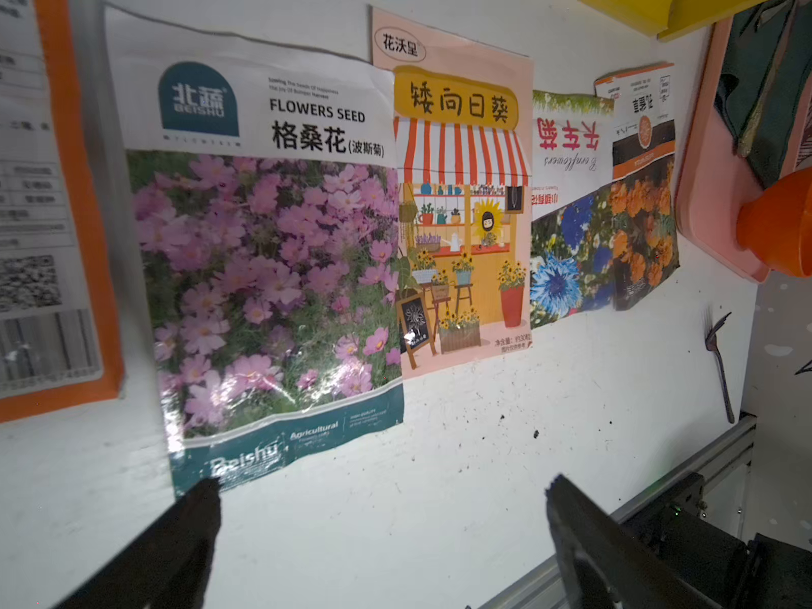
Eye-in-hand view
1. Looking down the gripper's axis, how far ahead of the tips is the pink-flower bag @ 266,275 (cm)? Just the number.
7.3
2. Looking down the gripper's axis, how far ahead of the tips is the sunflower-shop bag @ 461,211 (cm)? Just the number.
13.5
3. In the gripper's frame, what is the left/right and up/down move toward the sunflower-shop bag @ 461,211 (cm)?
right by 4.5, up by 4.0
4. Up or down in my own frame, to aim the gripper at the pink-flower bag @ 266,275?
up
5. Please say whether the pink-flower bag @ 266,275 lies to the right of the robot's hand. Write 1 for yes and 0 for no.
0
